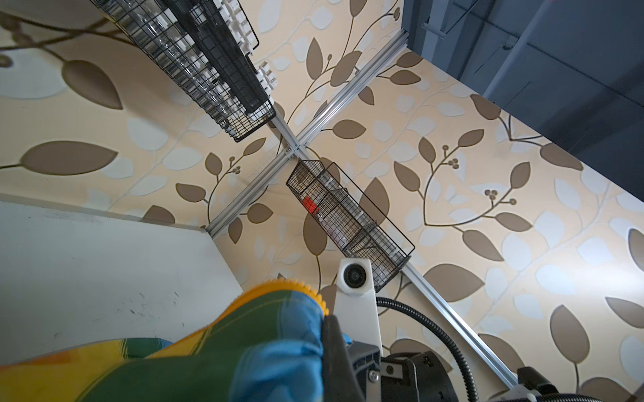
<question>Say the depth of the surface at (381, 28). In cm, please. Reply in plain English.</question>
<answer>Along the camera's viewing axis, the surface at (381, 28) is 72.0 centimeters out.</answer>
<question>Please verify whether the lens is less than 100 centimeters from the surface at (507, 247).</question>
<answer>yes</answer>
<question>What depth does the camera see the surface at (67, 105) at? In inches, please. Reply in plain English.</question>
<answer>The distance between the lens and the surface at (67, 105) is 13.7 inches.</answer>
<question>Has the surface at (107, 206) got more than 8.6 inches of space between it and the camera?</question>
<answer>yes</answer>
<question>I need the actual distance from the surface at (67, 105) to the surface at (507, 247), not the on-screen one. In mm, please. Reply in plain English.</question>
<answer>Between the surface at (67, 105) and the surface at (507, 247), the distance is 958 millimeters.</answer>
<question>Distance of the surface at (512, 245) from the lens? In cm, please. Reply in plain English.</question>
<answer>The distance between the lens and the surface at (512, 245) is 59.7 centimeters.</answer>
